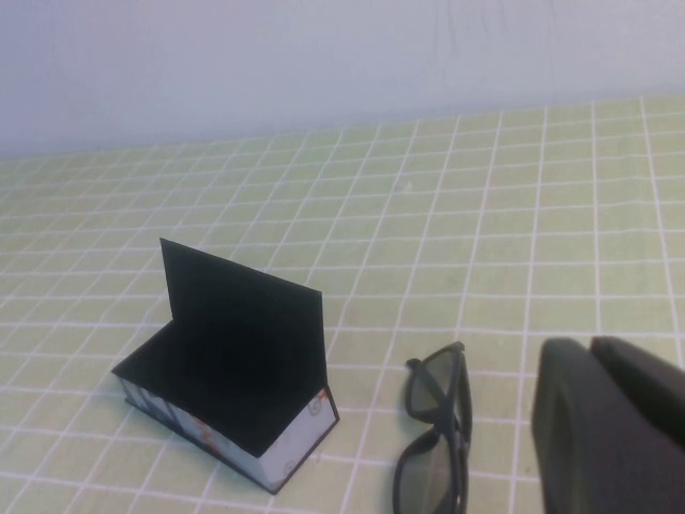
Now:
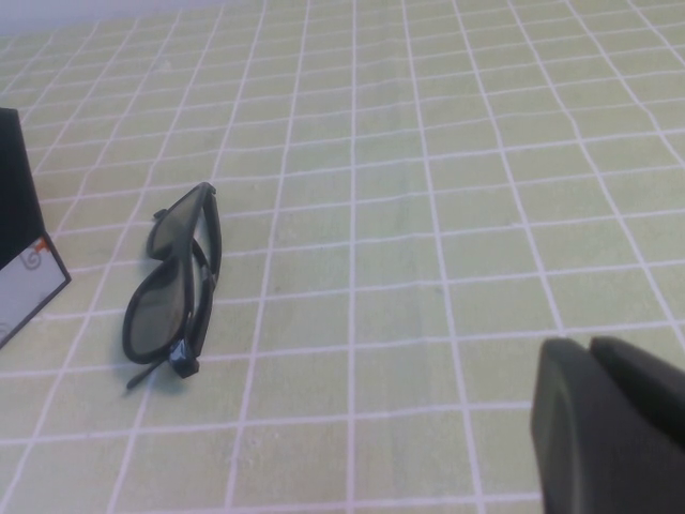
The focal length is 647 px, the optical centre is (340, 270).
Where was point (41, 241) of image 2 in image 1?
[323, 391]
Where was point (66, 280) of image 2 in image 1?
[336, 419]
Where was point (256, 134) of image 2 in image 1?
[497, 278]
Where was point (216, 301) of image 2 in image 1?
[470, 472]
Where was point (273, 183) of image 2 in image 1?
[517, 341]
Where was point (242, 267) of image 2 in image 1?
[492, 436]
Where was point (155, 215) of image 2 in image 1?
[409, 363]
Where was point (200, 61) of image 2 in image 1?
[439, 184]
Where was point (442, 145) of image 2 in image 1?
out of view
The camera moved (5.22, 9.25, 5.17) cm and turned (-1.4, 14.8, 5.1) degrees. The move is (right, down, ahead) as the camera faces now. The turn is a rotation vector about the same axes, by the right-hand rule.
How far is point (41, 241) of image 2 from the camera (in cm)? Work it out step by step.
Match in image 1: (323, 391)
Lens distortion: small
With the camera's turn undone = (323, 391) rotated by (1.4, -14.8, -5.1) degrees = (162, 388)
Parallax in y = 388 - 241 = 147 px
Pixels from centre = 388 - 270 = 118 px
Depth = (focal length × move down - pixels from centre × move ahead) / parallax = (647 × 9.25 - 118 × 5.17) / 147 = (5984.75 - 610.06) / 147 = 5374.69 / 147 = 36.6 cm
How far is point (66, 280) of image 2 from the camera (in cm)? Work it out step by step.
Match in image 1: (336, 419)
Lens distortion: small
With the camera's turn undone = (336, 419) rotated by (1.4, -14.8, -5.1) degrees = (179, 414)
Parallax in y = 414 - 280 = 134 px
Pixels from centre = 414 - 270 = 144 px
Depth = (focal length × move down - pixels from centre × move ahead) / parallax = (647 × 9.25 - 144 × 5.17) / 134 = (5984.75 - 744.48) / 134 = 5240.27 / 134 = 39.1 cm
